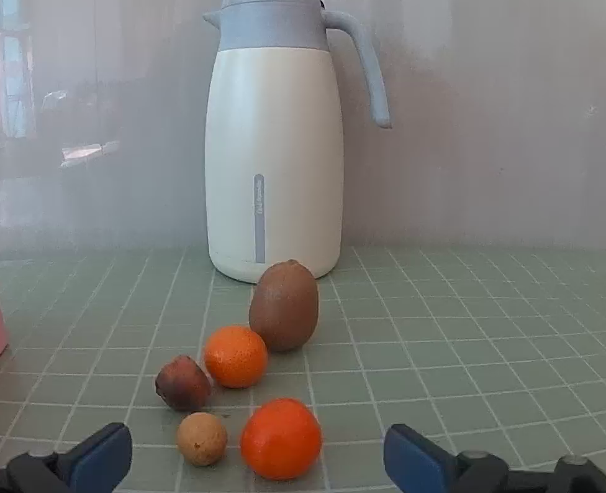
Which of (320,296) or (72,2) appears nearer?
(320,296)

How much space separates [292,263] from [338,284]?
12.3 cm

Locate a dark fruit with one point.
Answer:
[181, 383]

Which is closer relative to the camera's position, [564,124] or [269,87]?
[269,87]

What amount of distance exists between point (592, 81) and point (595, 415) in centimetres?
45.5

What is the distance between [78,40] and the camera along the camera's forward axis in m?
0.440

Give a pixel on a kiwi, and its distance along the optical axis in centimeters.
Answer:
(284,306), 29.2 centimeters

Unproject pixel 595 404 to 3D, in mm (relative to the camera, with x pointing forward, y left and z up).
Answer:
(255, -202, -97)

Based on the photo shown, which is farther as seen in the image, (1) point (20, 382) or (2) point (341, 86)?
(2) point (341, 86)

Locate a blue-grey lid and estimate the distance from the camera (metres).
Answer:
[273, 23], 0.355 metres

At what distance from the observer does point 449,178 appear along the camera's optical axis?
0.523 m

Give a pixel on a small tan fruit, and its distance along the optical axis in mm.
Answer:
(202, 439), 203 mm

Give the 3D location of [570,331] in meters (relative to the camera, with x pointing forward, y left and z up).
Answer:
(0.349, -0.235, -0.064)

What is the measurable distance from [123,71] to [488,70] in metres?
0.410

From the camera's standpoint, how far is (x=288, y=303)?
0.292m

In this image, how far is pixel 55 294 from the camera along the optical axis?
386 mm

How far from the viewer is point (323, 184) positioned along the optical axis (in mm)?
399

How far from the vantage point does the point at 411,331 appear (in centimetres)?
34.5

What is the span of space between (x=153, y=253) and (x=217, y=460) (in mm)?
320

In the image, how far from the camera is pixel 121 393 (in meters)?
0.261

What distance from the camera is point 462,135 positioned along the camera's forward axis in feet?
1.669
